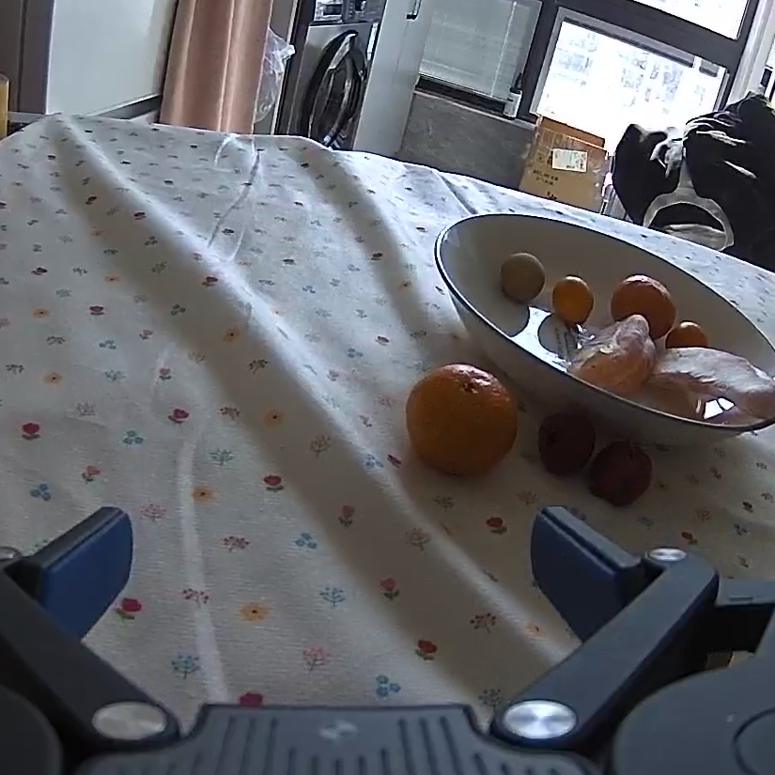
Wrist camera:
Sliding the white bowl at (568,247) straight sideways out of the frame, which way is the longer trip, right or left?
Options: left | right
left
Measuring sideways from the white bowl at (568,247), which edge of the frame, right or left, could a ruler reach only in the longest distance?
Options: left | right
left
